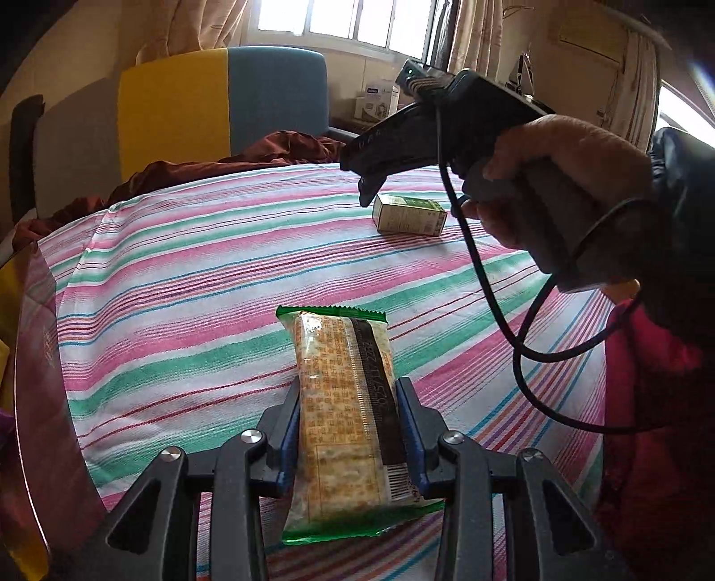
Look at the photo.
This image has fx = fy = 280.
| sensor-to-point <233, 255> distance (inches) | 7.8 |
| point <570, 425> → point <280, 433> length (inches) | 6.5 |
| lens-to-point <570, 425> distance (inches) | 4.6 |
